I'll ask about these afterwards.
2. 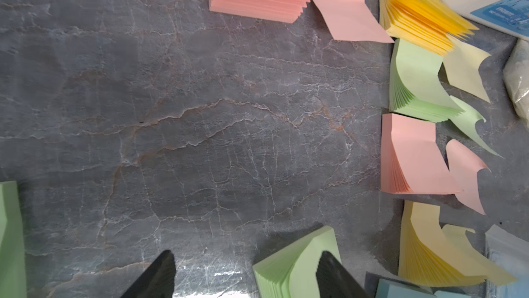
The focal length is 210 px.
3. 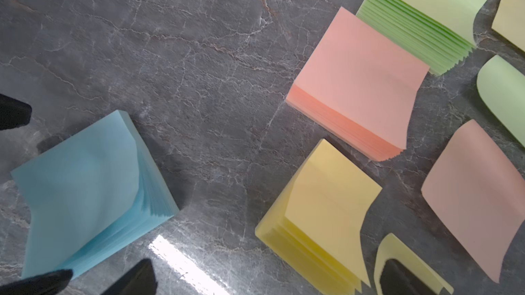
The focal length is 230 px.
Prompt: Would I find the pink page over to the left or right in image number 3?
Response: Right

